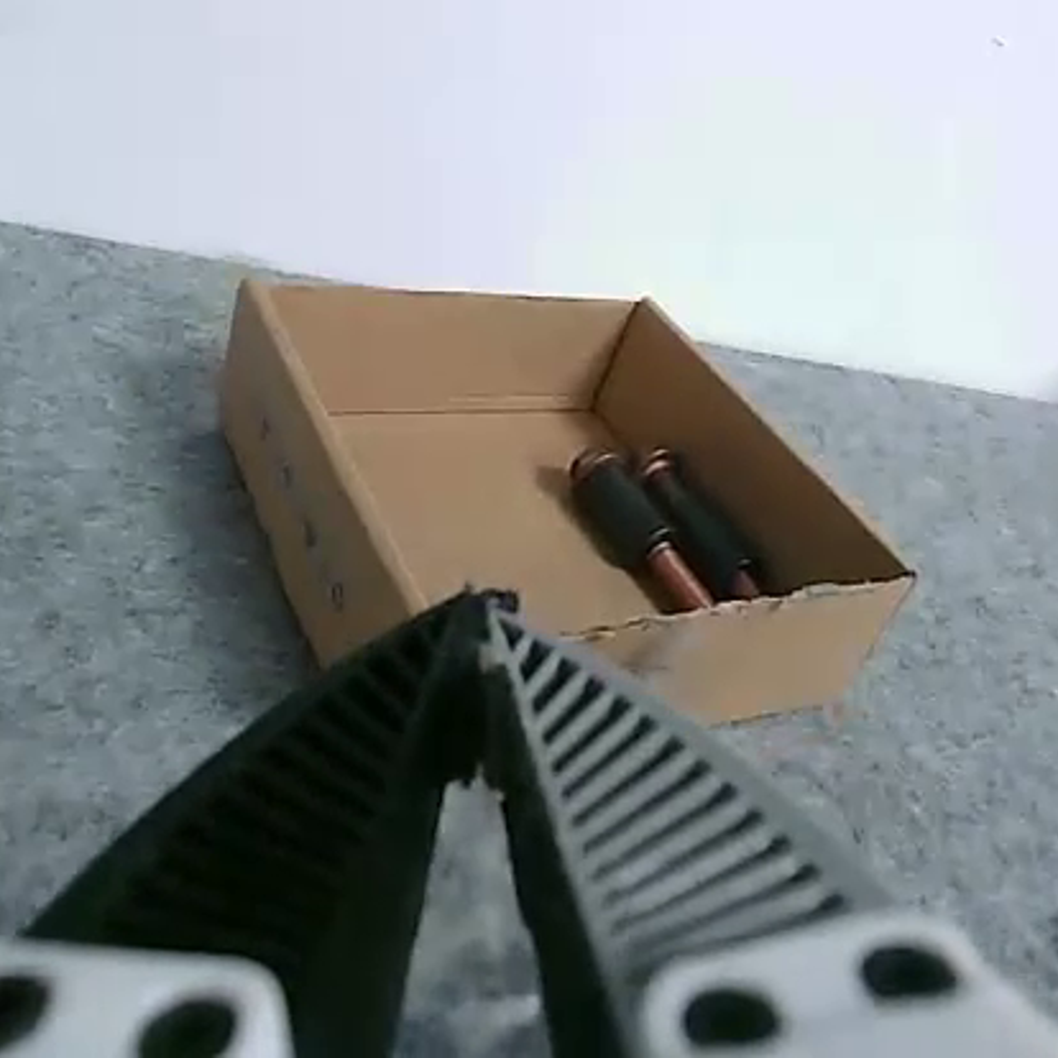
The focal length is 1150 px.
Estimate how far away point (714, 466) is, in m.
0.38
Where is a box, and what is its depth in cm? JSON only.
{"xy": [407, 425], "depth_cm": 38.8}
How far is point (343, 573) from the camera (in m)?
0.27
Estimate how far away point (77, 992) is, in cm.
7.1
